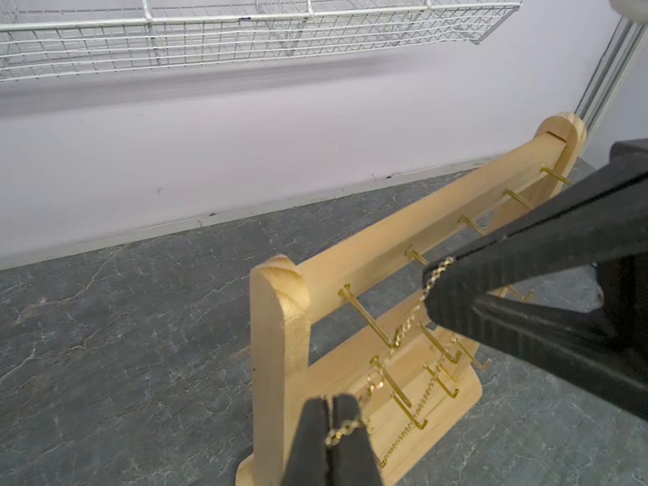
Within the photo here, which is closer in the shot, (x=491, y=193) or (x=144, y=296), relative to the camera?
(x=491, y=193)

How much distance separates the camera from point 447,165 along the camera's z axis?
2.316ft

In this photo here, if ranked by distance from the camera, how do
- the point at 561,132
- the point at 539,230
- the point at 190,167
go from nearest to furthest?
the point at 539,230 < the point at 561,132 < the point at 190,167

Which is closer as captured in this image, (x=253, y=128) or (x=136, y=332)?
(x=136, y=332)

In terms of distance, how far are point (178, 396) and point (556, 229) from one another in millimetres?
389

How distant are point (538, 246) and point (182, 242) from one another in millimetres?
488

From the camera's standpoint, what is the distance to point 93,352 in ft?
1.402

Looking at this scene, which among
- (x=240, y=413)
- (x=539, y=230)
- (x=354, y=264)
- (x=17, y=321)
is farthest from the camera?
(x=17, y=321)

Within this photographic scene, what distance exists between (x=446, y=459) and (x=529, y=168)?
0.276 meters

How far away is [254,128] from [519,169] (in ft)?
1.259

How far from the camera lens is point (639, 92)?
69.4 cm

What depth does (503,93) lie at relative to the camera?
66.7cm

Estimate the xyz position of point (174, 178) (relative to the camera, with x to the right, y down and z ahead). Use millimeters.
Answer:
(-204, -85, 535)

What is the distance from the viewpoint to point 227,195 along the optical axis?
0.587 meters

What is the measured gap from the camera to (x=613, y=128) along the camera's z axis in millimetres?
750

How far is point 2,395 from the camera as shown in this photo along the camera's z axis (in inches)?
15.46

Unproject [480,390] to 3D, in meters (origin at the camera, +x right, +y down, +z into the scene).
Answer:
(0.159, 0.137, 0.427)

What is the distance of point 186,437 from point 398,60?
1.633 feet

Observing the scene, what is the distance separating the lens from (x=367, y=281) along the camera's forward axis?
0.181 m

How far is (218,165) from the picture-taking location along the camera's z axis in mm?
548

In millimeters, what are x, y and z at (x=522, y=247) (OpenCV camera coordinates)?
(54, 1, 112)

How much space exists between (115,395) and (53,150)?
269 millimetres

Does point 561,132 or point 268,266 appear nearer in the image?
point 268,266
